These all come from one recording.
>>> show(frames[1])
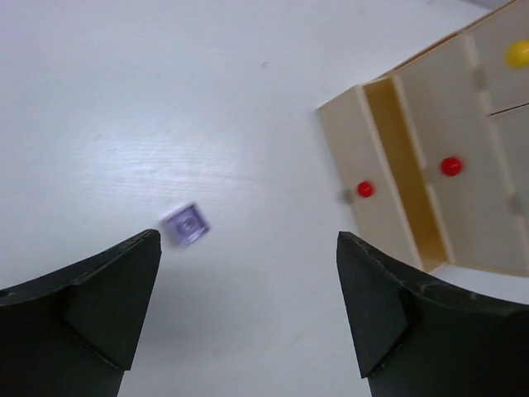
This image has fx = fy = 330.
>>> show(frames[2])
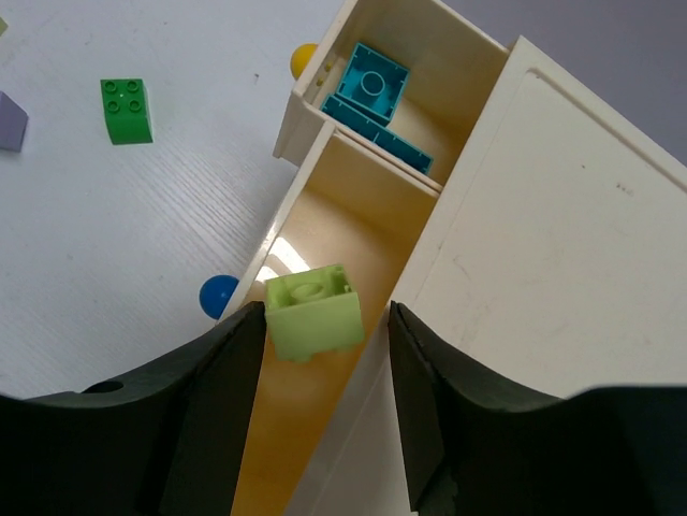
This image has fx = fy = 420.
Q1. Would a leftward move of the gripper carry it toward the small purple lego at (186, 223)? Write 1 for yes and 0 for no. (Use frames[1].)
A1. 1

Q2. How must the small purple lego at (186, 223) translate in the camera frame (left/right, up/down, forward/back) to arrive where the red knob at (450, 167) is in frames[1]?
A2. right by 0.258m / up by 0.054m / forward by 0.018m

